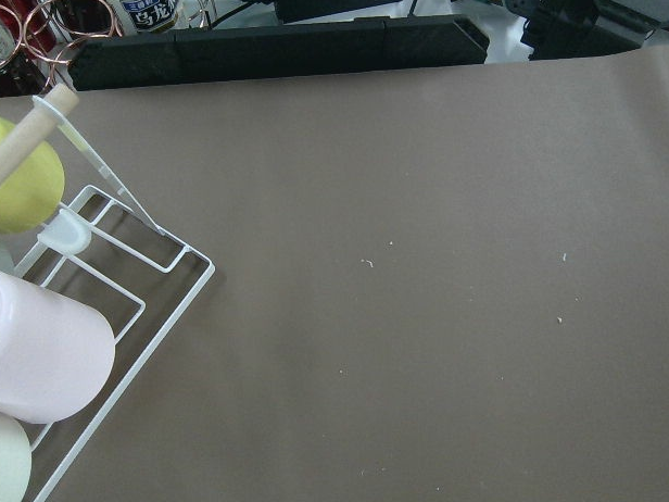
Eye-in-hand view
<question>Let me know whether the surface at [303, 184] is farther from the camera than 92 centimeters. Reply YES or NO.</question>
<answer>NO</answer>
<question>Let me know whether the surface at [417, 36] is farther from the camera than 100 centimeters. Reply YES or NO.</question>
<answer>NO</answer>
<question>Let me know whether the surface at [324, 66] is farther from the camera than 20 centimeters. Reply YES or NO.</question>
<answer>YES</answer>
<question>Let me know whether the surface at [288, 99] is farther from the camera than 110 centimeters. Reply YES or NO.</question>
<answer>NO</answer>
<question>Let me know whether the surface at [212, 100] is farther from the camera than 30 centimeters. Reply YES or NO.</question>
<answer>YES</answer>
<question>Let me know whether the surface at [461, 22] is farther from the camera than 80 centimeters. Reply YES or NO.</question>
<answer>NO</answer>
